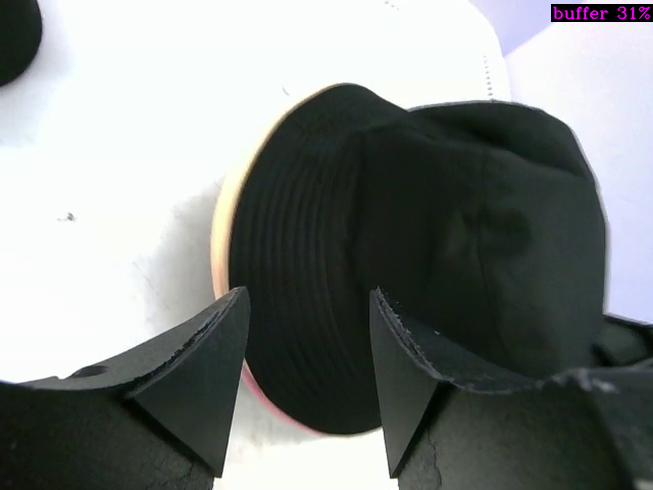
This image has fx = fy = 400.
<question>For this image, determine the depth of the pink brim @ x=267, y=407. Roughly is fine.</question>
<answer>About 0.25 metres</answer>
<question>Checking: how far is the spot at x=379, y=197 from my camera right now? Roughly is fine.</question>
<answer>About 0.22 metres</answer>
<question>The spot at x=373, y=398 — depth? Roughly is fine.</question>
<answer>About 0.27 metres</answer>
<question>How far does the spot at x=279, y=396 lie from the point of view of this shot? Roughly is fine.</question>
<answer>About 0.25 metres</answer>
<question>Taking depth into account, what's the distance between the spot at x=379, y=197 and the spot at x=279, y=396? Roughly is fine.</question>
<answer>About 0.14 metres</answer>
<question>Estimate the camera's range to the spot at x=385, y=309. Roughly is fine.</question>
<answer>About 0.12 metres</answer>
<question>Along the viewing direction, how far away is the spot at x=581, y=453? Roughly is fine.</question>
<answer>About 0.03 metres</answer>
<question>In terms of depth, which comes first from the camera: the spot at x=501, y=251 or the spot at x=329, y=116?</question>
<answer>The spot at x=501, y=251</answer>
